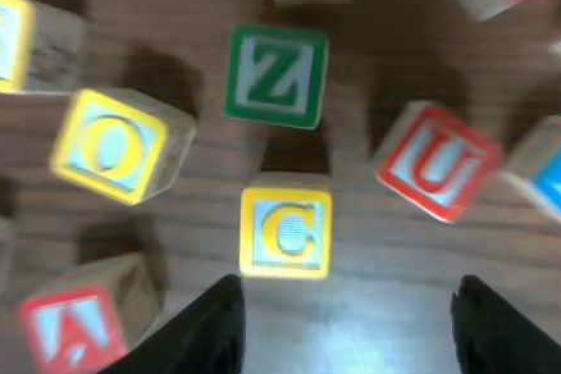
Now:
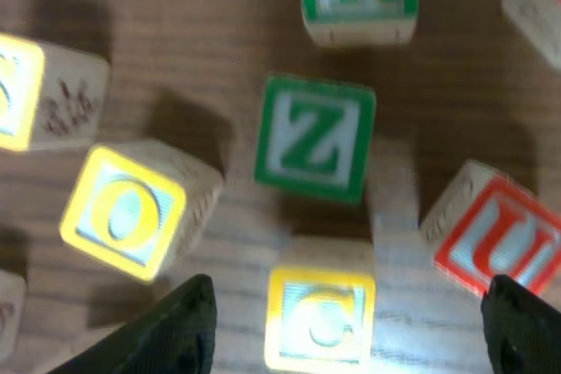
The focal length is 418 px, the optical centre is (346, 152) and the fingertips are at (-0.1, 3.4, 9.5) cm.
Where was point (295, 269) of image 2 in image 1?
[263, 189]
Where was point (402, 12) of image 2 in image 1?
out of view
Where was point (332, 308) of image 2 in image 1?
[295, 221]
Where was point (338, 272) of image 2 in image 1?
[301, 189]
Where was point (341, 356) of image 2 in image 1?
[305, 262]
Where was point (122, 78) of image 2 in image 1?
[99, 34]
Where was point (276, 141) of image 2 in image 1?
[242, 78]
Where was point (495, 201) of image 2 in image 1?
[427, 126]
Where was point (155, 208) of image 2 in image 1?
[139, 140]
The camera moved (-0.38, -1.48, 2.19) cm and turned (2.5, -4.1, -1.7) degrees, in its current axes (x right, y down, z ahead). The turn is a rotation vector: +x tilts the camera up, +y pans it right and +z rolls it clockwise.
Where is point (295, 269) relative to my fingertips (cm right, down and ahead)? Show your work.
In image 1: (263, 189)
Lens distortion: small
With the camera's turn undone = (263, 189) rotated by (-2.5, 4.1, 1.7) degrees = (292, 205)
Shift in y = 205 − 269 = -64 px
Pixels from centre = 205 − 152 = 53 px
Depth = (focal length × move down − pixels from centre × move ahead) / shift = (418 × (-1.48) − 53 × 2.19) / (-64) = (-618.64 − 116.07) / (-64) = -734.71 / (-64) = 11.5 cm
Right of the camera = (x − centre x) × depth / focal length = (295 − 346) × 11.5 / 418 = -1.4 cm
Down from the camera = (y − centre y) × depth / focal length = (269 − 152) × 11.5 / 418 = 3.2 cm
Offset = (right, down, depth) − fingertips = (-1.4, 3.2, 11.5) − (-0.1, 3.4, 9.5) = (-1.3, -0.2, 2.0) cm
Between the fingers? no
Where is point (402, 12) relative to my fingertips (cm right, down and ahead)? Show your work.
In image 1: out of view, so can't triangulate
Depth ≈ 10.7 cm
Right of the camera = (x − centre x) × depth / focal length = (402 − 346) × 10.7 / 418 = 1.4 cm
Down from the camera = (y − centre y) × depth / focal length = (12 − 152) × 10.7 / 418 = -3.6 cm
Offset = (right, down, depth) − fingertips = (1.4, -3.6, 10.7) − (-0.1, 3.4, 9.5) = (1.5, -7.0, 1.2) cm
Between the fingers? no
